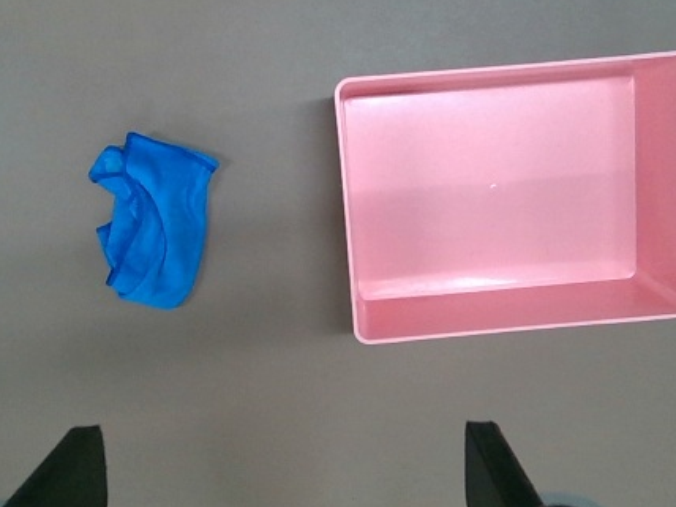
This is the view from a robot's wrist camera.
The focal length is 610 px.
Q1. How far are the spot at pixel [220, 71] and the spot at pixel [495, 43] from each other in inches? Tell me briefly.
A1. Best guess: 11in.

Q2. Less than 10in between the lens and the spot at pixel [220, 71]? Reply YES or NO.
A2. NO

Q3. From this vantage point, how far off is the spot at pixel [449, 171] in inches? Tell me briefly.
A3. 25in or so.

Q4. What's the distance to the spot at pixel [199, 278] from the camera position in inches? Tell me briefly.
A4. It's about 26in away.

